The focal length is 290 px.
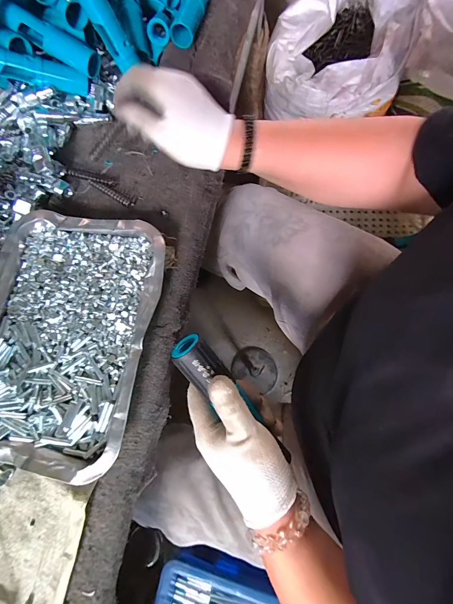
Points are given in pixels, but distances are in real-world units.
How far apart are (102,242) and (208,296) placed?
0.601 m

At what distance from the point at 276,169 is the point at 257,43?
1.517 feet

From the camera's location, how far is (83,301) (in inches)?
12.17

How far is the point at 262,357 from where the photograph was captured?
33.49 inches

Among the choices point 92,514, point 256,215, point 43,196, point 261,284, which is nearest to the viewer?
point 92,514

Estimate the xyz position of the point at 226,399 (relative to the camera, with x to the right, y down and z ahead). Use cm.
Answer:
(-0.1, 8.3, 24.9)

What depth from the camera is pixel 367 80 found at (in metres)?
0.620

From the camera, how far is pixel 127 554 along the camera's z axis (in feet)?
1.928

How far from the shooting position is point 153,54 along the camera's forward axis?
15.20 inches

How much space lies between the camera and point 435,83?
635 mm

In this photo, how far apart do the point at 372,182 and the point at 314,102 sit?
0.410 meters

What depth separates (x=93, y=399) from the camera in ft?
0.919

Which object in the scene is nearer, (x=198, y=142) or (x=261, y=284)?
(x=198, y=142)

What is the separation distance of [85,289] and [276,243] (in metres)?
0.285

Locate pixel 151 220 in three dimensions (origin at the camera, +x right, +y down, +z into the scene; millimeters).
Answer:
(-91, -99, 340)

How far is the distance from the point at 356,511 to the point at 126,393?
19.8 centimetres

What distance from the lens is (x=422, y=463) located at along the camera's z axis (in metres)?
0.181

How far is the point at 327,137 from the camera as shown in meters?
0.305

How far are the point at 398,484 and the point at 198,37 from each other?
1.670 ft

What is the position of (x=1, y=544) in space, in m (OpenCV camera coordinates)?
(-0.207, 0.222, 0.267)

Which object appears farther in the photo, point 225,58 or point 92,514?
point 225,58

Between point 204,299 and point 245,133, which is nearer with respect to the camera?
point 245,133

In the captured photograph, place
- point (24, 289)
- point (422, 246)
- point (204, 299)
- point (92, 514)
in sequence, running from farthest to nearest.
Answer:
point (204, 299)
point (24, 289)
point (92, 514)
point (422, 246)
